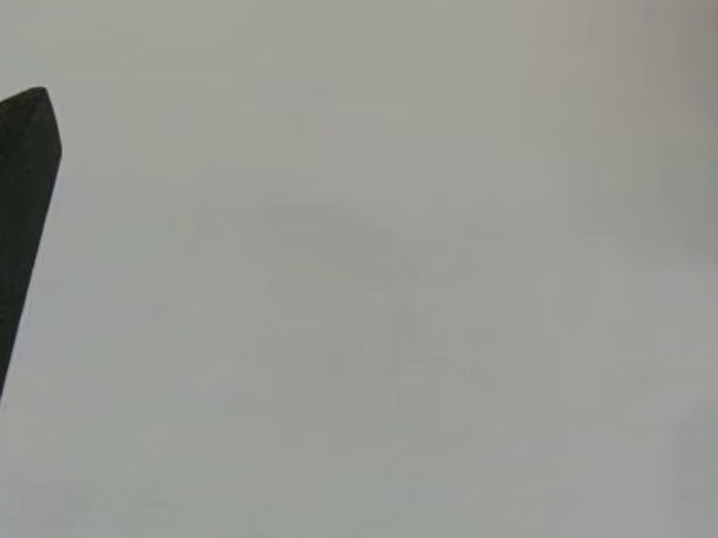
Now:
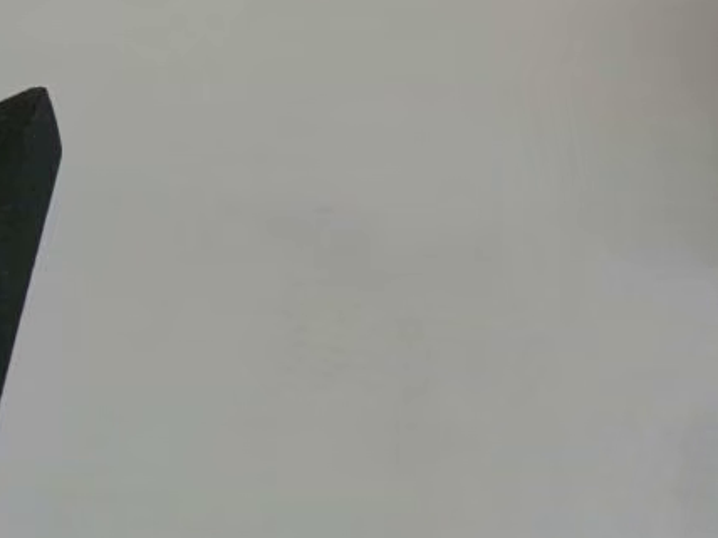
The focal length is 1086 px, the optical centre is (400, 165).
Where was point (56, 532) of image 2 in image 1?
[54, 532]
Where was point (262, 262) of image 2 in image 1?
[262, 260]
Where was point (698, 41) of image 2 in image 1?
[701, 37]
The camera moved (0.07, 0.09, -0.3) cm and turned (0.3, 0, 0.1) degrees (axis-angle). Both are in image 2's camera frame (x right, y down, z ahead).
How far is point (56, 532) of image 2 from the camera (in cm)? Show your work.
In image 1: (54, 532)
Lens distortion: small
With the camera's turn undone = (54, 532) rotated by (-0.3, 0, -0.1) degrees = (54, 539)
Disparity in y = 539 - 532 = 7 px, too small to triangulate
Depth by eye ~ 29.7 cm
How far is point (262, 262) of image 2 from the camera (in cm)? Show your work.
In image 1: (262, 260)
Lens distortion: small
With the camera's turn undone = (262, 260) rotated by (-0.3, 0, -0.1) degrees = (262, 266)
Disparity in y = 266 - 262 = 4 px, too small to triangulate
Depth by eye ~ 38.0 cm
